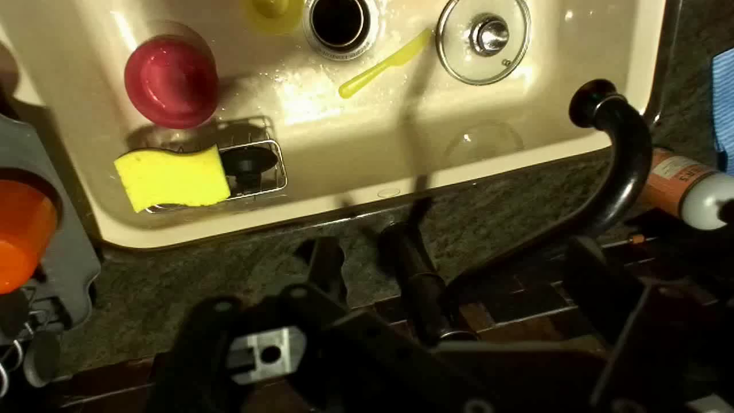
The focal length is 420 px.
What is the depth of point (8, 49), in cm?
41.6
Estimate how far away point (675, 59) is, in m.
0.53
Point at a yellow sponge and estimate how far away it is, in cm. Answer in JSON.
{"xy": [175, 178], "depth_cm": 51.3}
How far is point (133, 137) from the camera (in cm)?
60.9
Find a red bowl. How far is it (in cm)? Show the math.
Location: (170, 80)
Endpoints: (137, 110), (211, 54)
Size in the image = sqrt((211 - 137)**2 + (110 - 54)**2) = 93 px
Actual size ~ 13.0 cm
Distance = focal length * actual size / size in the image = 420 * 13.0 / 93 = 58.7 cm
